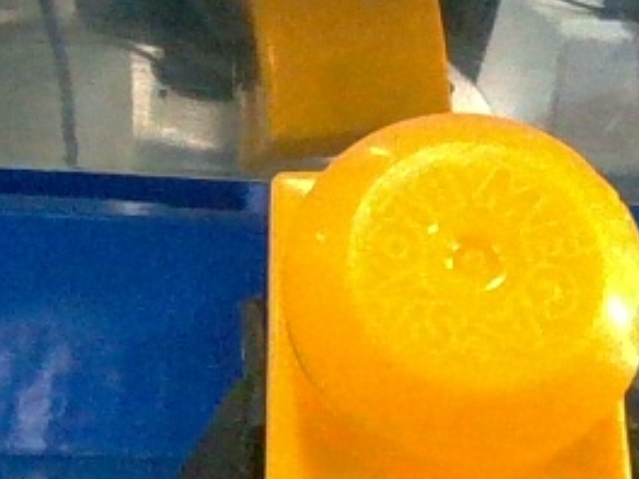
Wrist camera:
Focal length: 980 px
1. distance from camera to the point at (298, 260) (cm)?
That's 7 cm.
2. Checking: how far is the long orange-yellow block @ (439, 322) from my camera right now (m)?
0.07 m from the camera.
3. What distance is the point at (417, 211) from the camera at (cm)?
Maybe 7 cm.
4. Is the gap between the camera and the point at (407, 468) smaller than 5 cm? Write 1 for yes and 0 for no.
0
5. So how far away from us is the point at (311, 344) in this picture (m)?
I'd estimate 0.07 m.
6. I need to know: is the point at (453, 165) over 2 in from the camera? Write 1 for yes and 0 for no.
1
